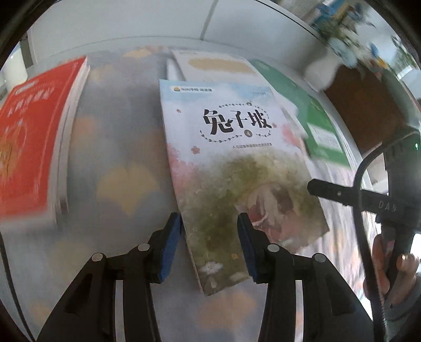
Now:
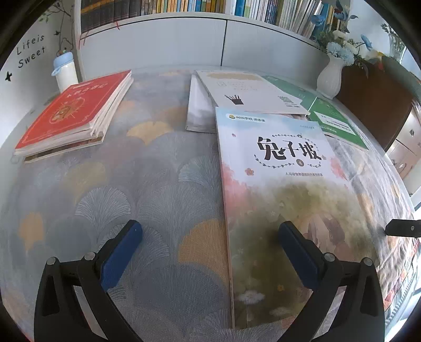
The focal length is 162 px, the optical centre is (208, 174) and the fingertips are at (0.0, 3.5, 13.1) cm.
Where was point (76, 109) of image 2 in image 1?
[19, 154]
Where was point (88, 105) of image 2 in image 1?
[31, 144]
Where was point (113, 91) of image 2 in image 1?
[64, 104]
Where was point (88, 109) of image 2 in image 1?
[34, 155]
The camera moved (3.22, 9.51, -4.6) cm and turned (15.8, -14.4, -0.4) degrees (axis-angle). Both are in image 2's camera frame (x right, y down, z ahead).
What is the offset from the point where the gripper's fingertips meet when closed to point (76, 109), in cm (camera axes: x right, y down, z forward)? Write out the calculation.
Match in image 1: (19, 154)
Lens distortion: too large to triangulate
Depth by eye ~ 15.6 cm
Right of the camera ~ -18.4 cm
Down from the camera ~ -9.1 cm
Offset = (right, down, depth) - fingertips = (-18.4, -9.1, 15.6) - (0.0, 3.5, 13.1) = (-18.4, -12.6, 2.5) cm
Between the fingers? no
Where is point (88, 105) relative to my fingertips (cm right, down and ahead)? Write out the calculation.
Match in image 1: (31, 144)
Lens distortion: too large to triangulate
Depth by eye ~ 16.2 cm
Right of the camera ~ -16.6 cm
Down from the camera ~ -9.6 cm
Offset = (right, down, depth) - fingertips = (-16.6, -9.6, 16.2) - (0.0, 3.5, 13.1) = (-16.6, -13.1, 3.1) cm
Between the fingers? no
